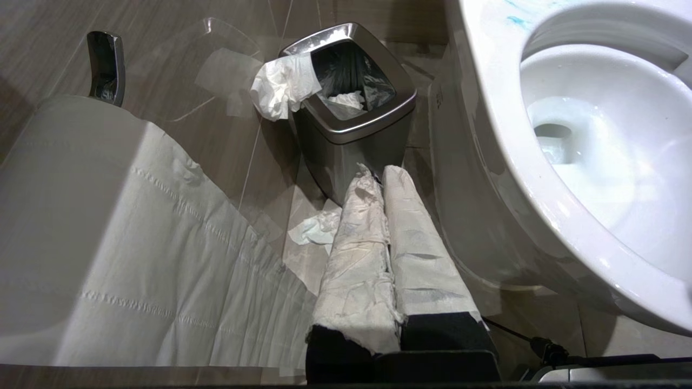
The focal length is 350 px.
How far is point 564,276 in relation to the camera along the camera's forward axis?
14.59 inches

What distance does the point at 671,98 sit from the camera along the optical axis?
1.580 ft

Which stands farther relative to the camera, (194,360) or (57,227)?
(194,360)

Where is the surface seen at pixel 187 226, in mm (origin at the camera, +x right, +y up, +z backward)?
(-86, -15, -189)

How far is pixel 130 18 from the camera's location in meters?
0.256

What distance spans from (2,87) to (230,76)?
0.271 m

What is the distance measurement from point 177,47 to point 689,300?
19.73 inches

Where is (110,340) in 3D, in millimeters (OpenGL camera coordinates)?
(-96, -57, -140)

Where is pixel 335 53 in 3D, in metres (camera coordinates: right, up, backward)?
(-0.020, 0.270, -0.650)

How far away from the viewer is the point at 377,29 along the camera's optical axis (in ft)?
3.308

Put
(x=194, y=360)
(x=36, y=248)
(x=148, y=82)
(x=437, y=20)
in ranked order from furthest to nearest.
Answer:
1. (x=437, y=20)
2. (x=148, y=82)
3. (x=194, y=360)
4. (x=36, y=248)

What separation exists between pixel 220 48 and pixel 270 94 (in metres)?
0.129

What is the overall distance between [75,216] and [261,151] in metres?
0.445

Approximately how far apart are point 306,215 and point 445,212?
12.14 inches

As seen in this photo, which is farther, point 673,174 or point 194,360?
point 673,174

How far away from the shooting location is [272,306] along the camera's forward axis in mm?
352

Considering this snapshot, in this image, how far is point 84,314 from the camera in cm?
13.0

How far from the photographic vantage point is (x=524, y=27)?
44.6cm

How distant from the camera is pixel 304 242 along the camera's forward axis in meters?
0.764

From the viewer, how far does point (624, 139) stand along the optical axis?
53.0 centimetres

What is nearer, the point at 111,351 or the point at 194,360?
the point at 111,351

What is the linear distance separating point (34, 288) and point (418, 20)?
1.042 metres

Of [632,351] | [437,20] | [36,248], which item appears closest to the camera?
[36,248]
